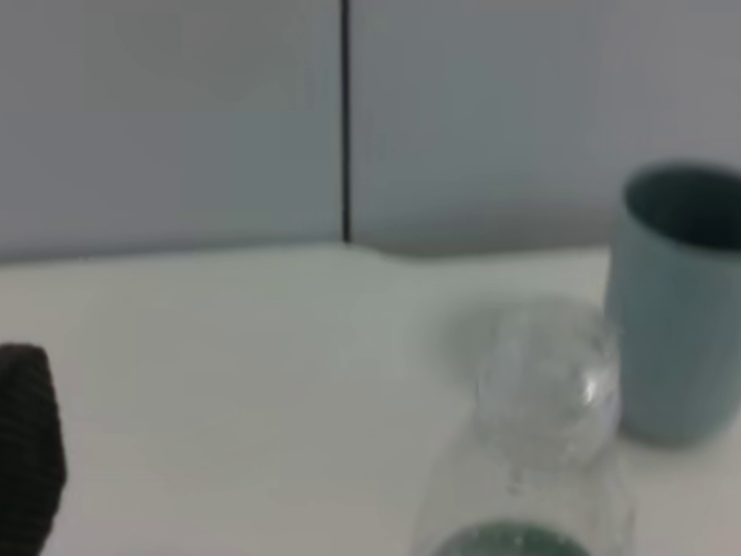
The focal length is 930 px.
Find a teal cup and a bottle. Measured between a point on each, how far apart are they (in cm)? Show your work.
Teal cup: at (707, 235), depth ≈ 43.9 cm
Bottle: at (539, 440), depth ≈ 30.1 cm
Gap in the image plane ≈ 11.7 cm
Depth gap = 43.9 − 30.1 = 13.8 cm
Total distance = √(gap in the image plane² + depth gap²) = √(11.7² + 13.8²) = 18.1 cm
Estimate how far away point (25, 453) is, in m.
0.110
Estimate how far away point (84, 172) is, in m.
0.518
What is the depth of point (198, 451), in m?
0.383
